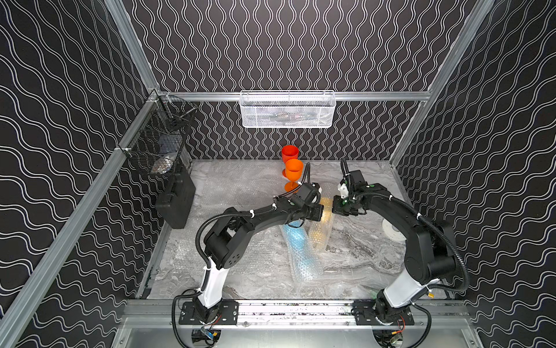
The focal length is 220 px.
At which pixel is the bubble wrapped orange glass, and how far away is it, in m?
(269, 261), 0.878 m
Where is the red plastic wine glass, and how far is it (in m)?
(290, 151), 1.084 m
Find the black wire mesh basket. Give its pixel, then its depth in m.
(155, 146), 0.955 m
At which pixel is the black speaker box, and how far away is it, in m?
(174, 205), 0.830 m
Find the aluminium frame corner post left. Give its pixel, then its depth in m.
(143, 64), 0.830 m
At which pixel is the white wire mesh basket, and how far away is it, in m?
(278, 106), 0.610 m
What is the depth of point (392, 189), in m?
1.09
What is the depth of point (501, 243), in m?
0.64
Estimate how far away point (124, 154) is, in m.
0.71
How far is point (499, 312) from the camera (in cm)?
64.8
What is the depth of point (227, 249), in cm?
51.8
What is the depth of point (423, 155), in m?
1.01
